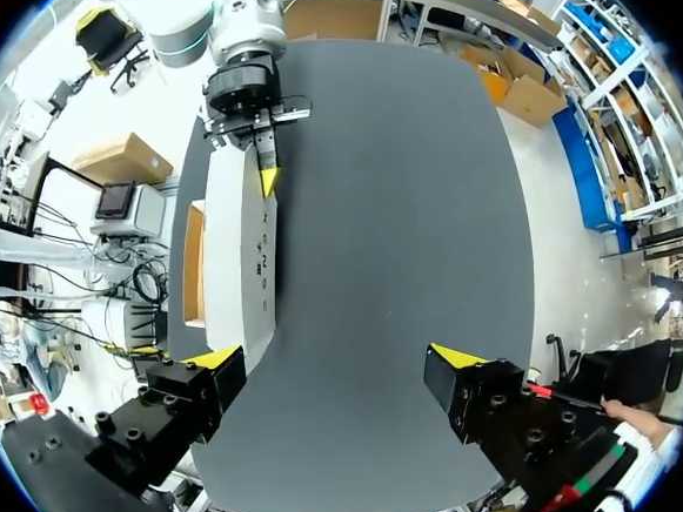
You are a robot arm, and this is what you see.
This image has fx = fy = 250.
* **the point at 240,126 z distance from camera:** 24 cm
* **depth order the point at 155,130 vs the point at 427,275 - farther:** the point at 155,130
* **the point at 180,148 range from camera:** 121 cm
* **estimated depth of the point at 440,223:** 40 cm
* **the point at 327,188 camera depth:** 40 cm
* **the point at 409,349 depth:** 36 cm
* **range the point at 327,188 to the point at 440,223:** 20 cm
